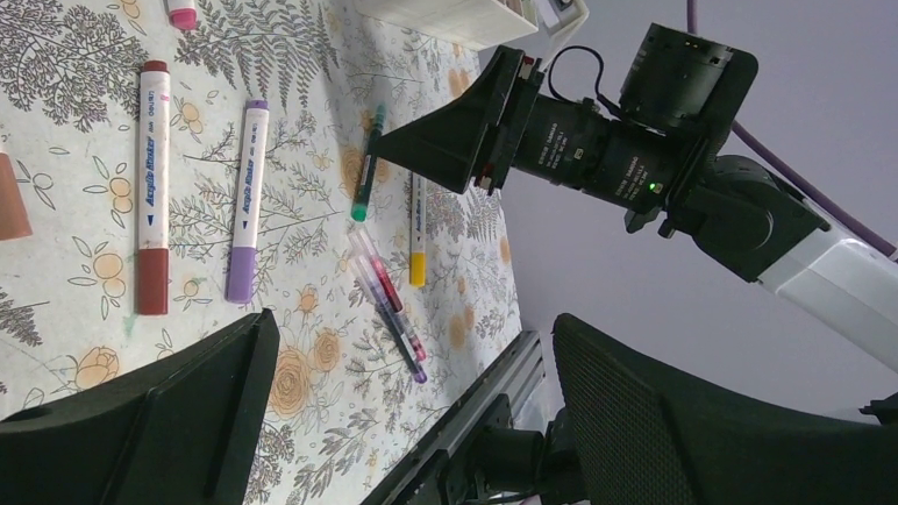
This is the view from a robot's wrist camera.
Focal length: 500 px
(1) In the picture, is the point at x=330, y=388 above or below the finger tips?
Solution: In the picture, the point at x=330, y=388 is below the finger tips.
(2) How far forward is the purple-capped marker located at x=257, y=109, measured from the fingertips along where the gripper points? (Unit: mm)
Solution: That'd be 175 mm.
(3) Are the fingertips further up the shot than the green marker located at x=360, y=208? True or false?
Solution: False.
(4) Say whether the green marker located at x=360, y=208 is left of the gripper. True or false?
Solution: True.
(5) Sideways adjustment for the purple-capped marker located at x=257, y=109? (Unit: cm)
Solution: Something like 9.4 cm to the left.
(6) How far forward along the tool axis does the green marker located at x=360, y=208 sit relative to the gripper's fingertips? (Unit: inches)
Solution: Looks like 7.8 in.
